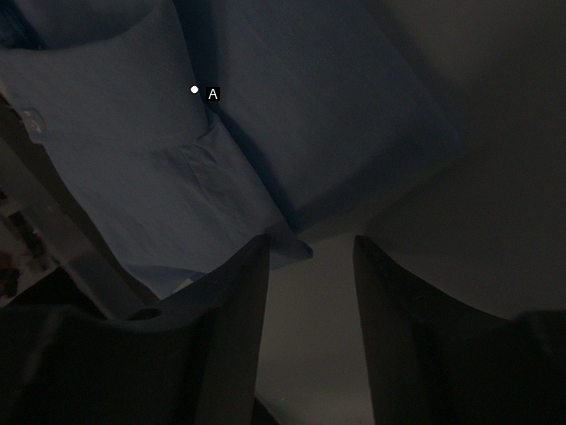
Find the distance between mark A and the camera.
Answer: 5.3 in
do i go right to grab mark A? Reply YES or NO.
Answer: NO
